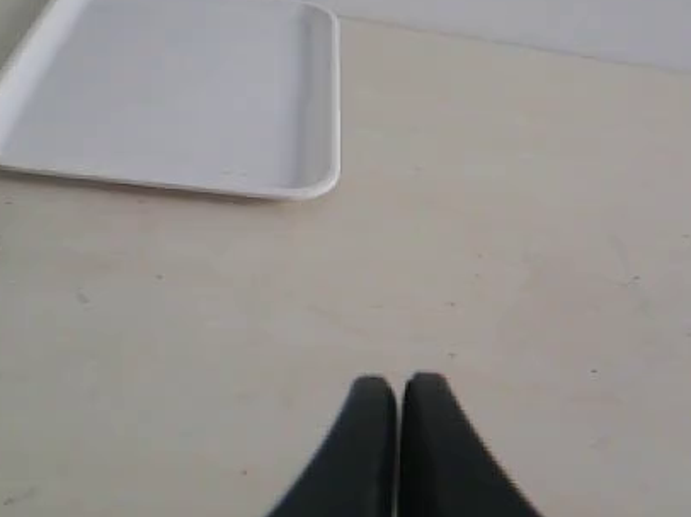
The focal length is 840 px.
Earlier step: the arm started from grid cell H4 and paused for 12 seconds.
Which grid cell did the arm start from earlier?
The arm started from grid cell H4.
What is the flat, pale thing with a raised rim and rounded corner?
A shallow tray
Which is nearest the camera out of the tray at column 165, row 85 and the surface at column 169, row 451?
It's the surface at column 169, row 451.
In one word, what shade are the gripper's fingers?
Black
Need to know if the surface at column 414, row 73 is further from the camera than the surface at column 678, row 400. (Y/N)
Y
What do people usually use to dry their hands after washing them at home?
A hand towel
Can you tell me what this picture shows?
Two dark gripper fingers point over a pale, speckled surface with a shallow whitish tray at the upper left.
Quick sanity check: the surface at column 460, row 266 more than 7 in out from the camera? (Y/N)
Y
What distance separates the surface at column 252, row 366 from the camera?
Its depth is about 14.3 in.
